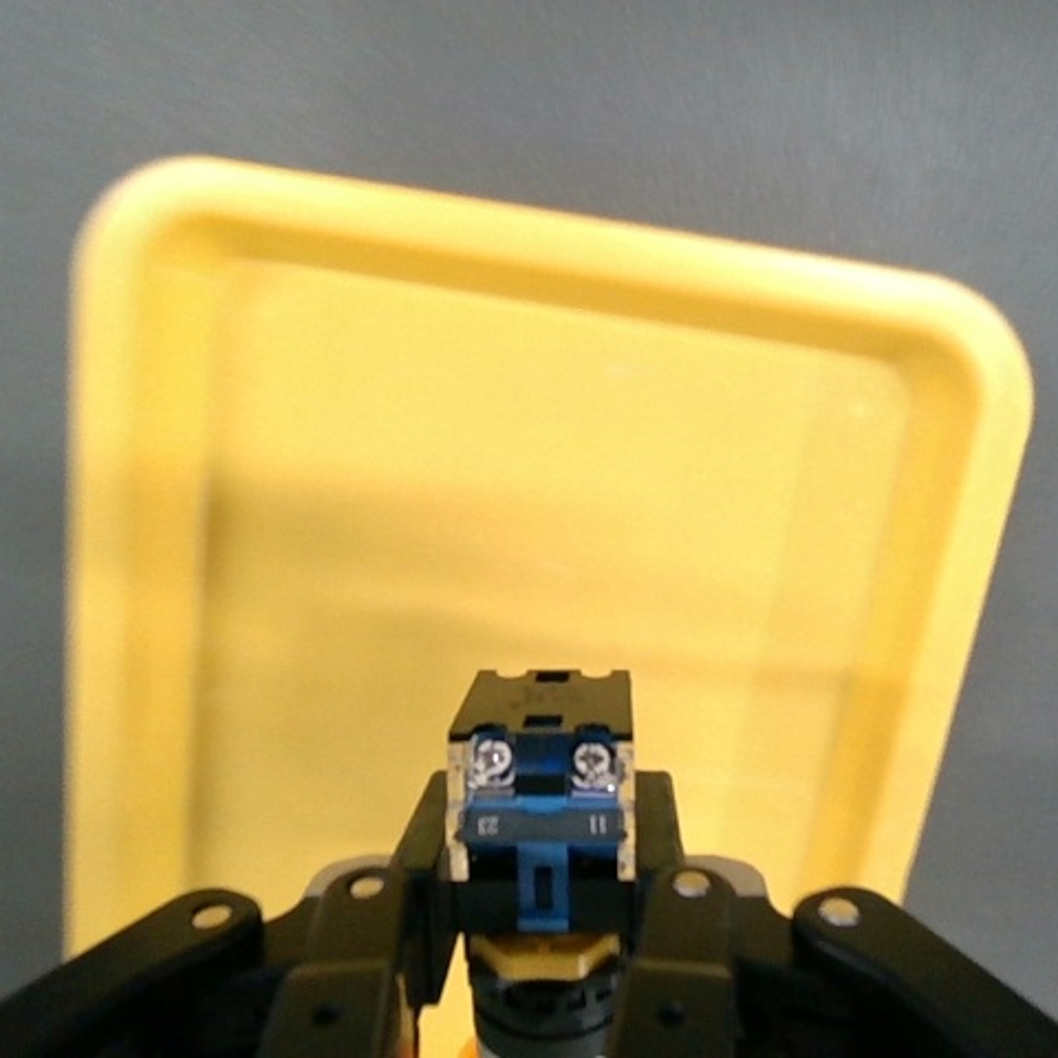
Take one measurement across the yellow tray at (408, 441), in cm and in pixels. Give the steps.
True size ≈ 26.4 cm
Edge pixels: (70, 553), (991, 566)
Apparent size = √((991 − 70)² + (566 − 553)²) = 921 px
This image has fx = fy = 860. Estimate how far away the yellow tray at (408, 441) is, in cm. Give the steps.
Depth = focal length × true size / apparent size = 860 × 26.4 / 921 = 24.7 cm
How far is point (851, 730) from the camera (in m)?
0.276
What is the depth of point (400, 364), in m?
0.259
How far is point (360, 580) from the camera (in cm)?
27.4
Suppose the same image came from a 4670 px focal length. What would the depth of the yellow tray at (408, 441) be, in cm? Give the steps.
Depth = focal length × true size / apparent size = 4670 × 26.4 / 921 = 133.9 cm
